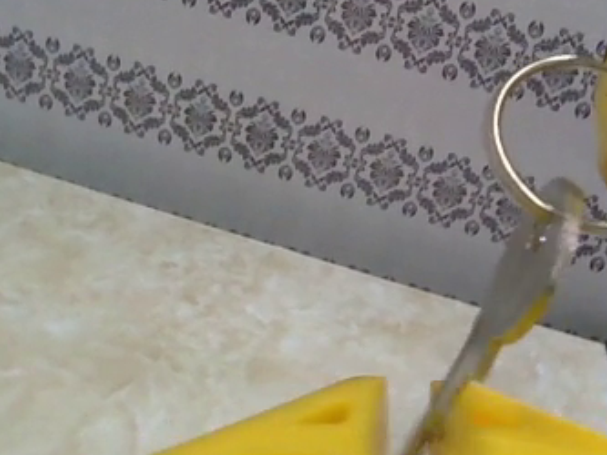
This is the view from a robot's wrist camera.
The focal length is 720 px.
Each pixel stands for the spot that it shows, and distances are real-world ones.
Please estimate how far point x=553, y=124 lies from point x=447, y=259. Approximately 16.0 cm
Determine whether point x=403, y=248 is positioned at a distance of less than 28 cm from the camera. No
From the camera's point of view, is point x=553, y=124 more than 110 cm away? No
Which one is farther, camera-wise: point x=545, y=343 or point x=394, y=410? Point x=545, y=343
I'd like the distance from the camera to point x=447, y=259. Approximately 66.6 cm
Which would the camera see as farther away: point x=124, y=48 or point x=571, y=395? Point x=124, y=48
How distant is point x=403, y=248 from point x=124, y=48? Approximately 31.5 cm
